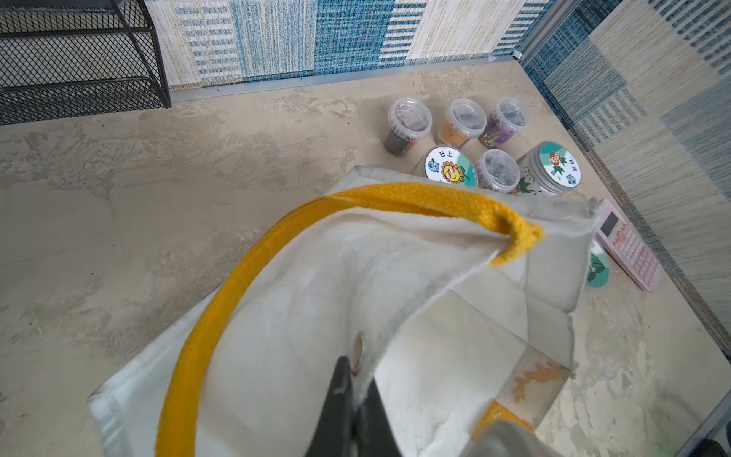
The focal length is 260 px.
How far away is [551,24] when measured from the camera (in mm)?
603

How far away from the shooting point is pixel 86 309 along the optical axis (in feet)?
0.92

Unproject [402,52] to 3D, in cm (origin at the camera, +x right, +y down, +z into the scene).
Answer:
(9.9, -33.1, 53.0)

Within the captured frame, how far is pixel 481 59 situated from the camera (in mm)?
624

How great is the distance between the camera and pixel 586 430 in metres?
0.35

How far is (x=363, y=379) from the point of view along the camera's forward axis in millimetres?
77

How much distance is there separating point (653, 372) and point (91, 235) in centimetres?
82.9

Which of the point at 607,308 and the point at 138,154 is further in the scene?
the point at 607,308

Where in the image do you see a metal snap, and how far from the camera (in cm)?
(358, 353), 8.5 cm

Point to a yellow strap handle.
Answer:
(395, 197)

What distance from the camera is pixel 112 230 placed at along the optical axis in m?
0.31

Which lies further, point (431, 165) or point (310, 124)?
point (310, 124)

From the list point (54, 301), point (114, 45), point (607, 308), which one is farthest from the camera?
point (607, 308)

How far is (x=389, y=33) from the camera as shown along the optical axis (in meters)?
0.48

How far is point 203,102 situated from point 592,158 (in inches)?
33.29

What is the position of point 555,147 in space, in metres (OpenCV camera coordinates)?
(0.330, -0.115, 0.419)

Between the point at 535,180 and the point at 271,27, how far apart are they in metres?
0.47

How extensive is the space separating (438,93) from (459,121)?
0.441 feet

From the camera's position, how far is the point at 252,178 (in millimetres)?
372
